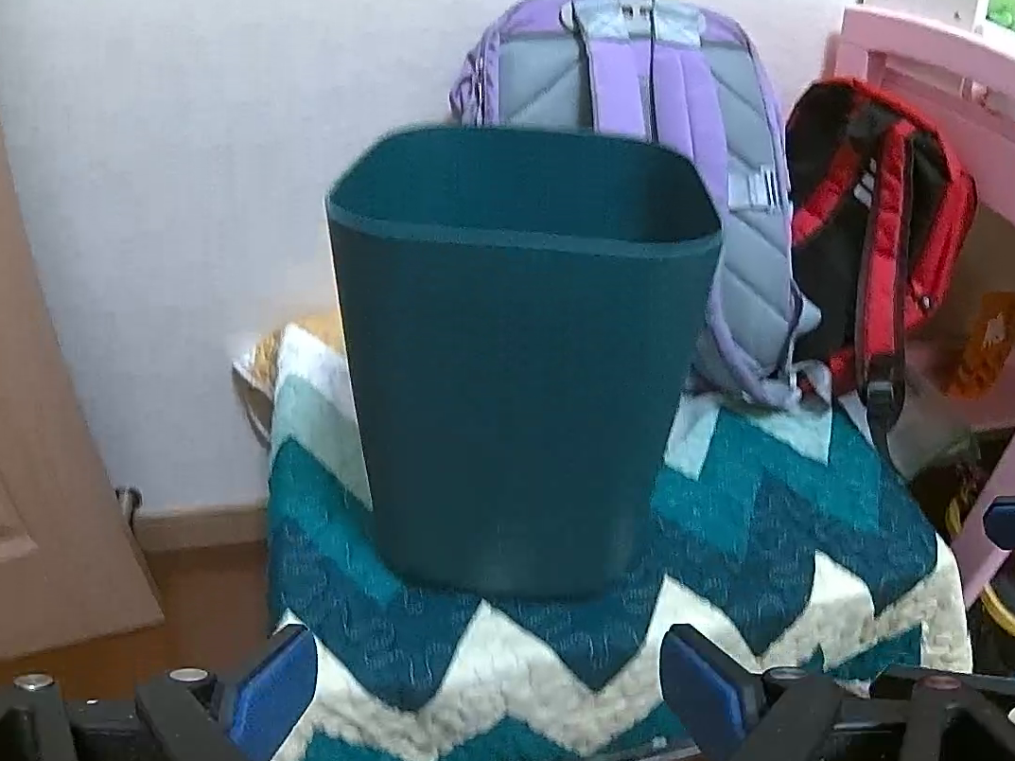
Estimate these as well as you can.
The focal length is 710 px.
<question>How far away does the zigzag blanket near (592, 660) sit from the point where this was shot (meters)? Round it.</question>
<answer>0.50</answer>
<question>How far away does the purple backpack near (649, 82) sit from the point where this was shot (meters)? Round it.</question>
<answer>0.61</answer>
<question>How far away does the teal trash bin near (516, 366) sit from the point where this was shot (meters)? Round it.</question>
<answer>0.38</answer>
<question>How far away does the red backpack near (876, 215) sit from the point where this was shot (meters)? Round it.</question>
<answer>0.64</answer>
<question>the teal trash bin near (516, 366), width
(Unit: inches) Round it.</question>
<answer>8</answer>
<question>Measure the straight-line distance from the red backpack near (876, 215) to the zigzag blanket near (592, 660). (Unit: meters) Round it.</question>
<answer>0.54</answer>
